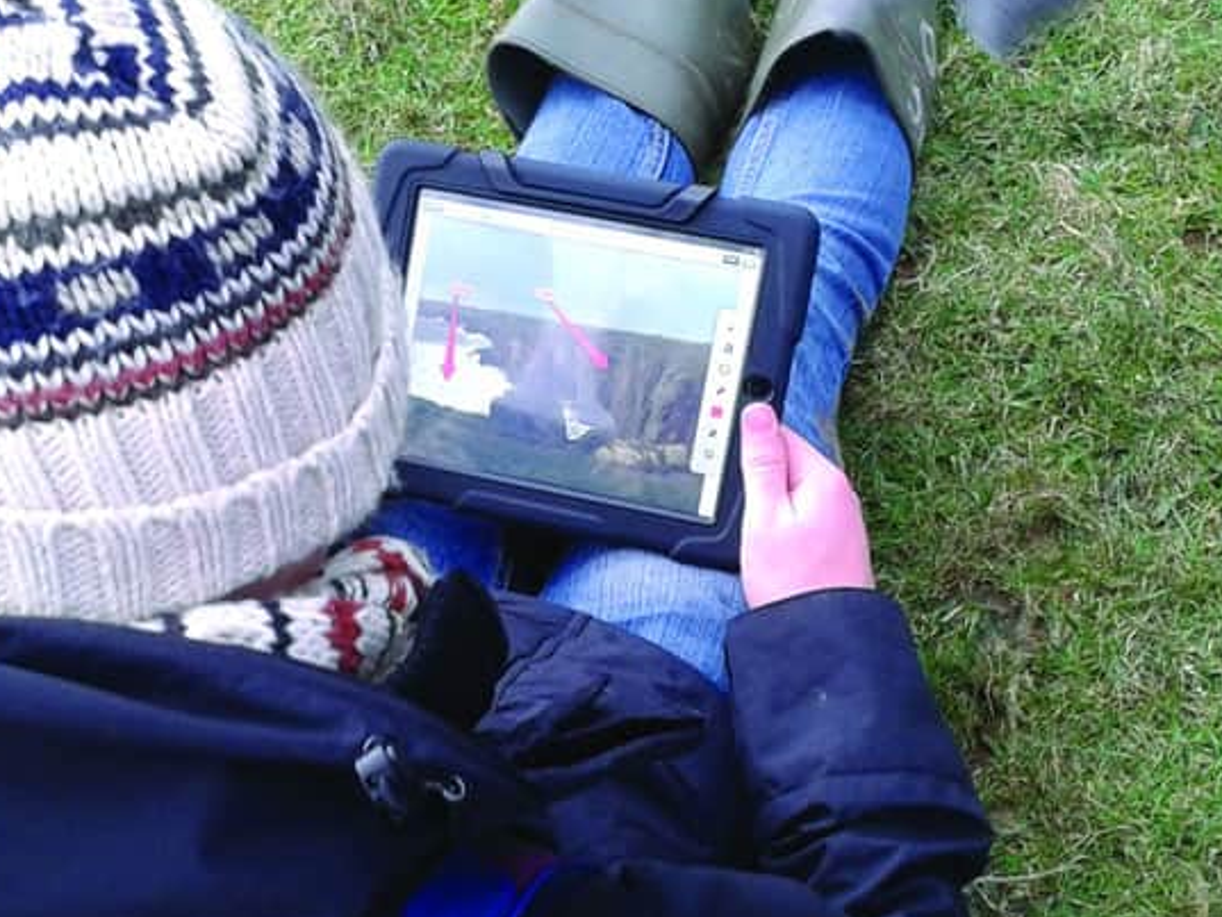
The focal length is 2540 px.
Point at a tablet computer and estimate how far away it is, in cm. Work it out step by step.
Location: (585, 344)
Opposite edges: (376, 201), (738, 472)
Size in the image = √((738 - 376)² + (472 - 201)²) = 452 px
Real size ≈ 23.8 cm
Distance = focal length × real size / size in the image = 2540 × 23.8 / 452 = 133.7 cm
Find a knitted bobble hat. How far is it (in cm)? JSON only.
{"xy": [44, 244], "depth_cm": 83.8}
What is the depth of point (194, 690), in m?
0.845
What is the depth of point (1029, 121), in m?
1.555
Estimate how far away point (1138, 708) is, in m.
1.356
